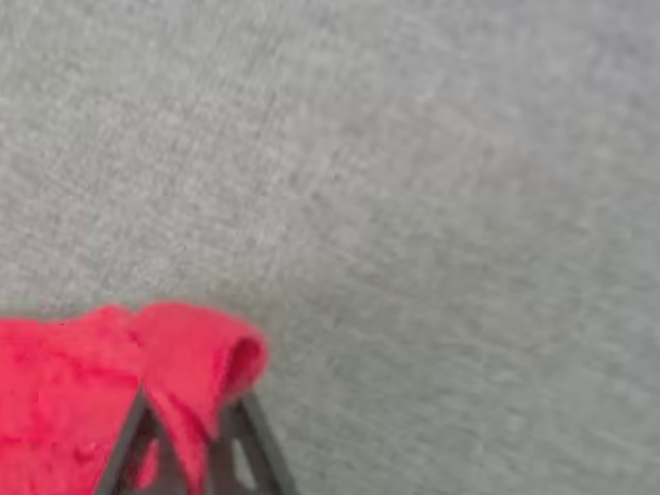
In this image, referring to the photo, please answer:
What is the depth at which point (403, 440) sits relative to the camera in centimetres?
14.5

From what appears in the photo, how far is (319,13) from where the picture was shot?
0.16m

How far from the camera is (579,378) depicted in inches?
6.01

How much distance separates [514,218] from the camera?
0.517 ft

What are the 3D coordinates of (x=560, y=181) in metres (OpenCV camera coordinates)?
(0.044, -0.012, 0.161)

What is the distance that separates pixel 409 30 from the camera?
6.44 inches

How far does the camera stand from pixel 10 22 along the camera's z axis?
0.500 ft

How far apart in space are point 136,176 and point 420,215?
0.184 feet

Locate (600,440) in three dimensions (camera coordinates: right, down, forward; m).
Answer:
(0.051, 0.037, 0.151)

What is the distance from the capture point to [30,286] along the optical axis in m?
0.14

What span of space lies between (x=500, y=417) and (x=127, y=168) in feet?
0.28

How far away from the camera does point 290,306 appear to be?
147 mm

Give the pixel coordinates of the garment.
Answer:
(201, 350)

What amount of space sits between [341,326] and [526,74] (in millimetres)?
63

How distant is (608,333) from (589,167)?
33 mm
